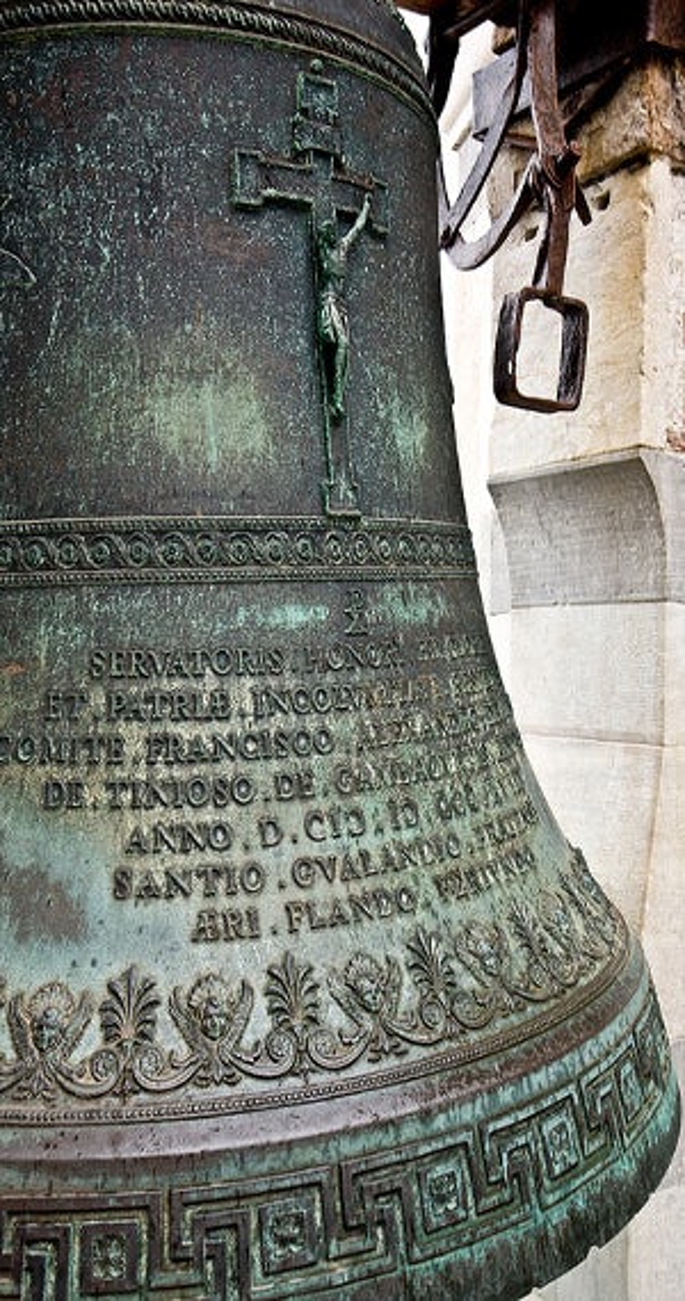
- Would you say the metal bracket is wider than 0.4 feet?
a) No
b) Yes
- a
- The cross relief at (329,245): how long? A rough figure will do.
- 1 foot
